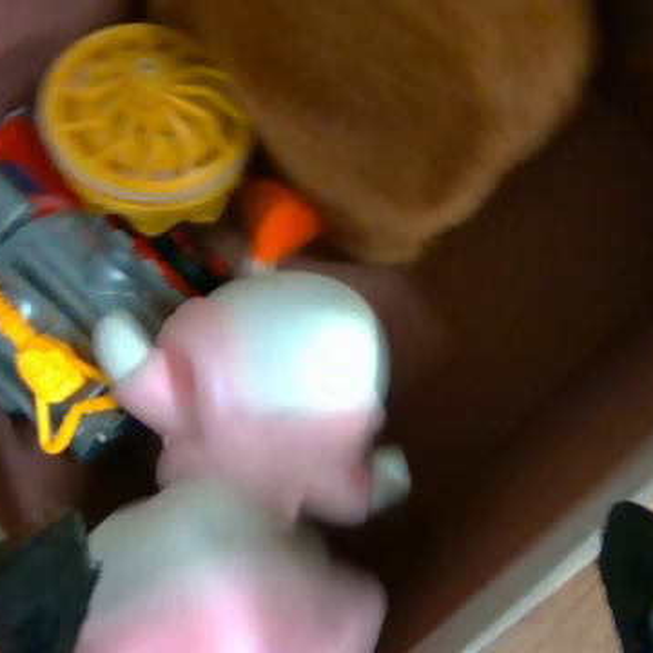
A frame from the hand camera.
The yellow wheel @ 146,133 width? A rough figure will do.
About 2 inches

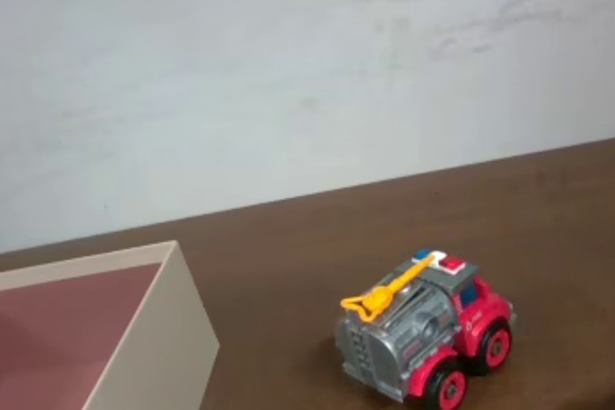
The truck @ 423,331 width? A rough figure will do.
About 3 inches

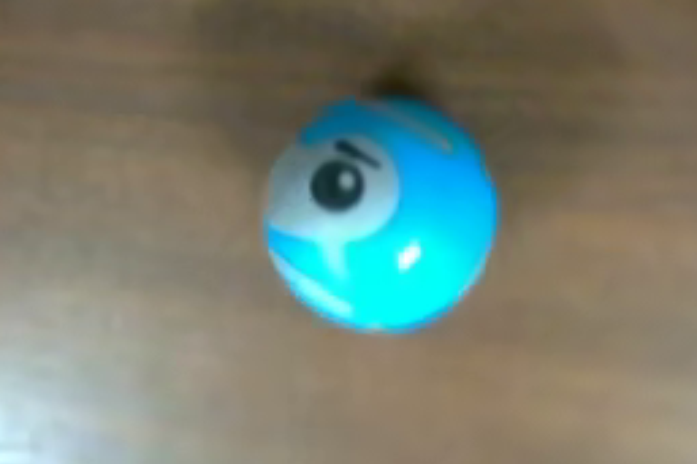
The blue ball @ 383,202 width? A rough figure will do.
About 2 inches

